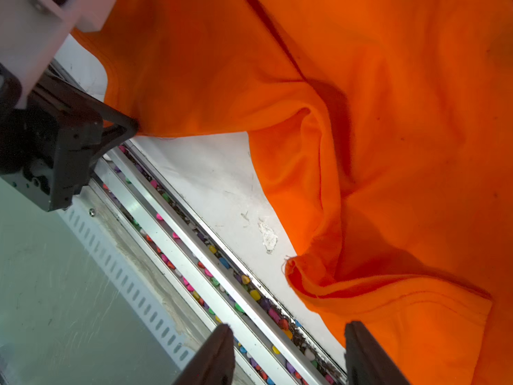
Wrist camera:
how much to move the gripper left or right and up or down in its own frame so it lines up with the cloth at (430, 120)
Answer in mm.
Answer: right 87, then up 66
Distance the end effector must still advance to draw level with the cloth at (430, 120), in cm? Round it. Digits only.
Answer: 9
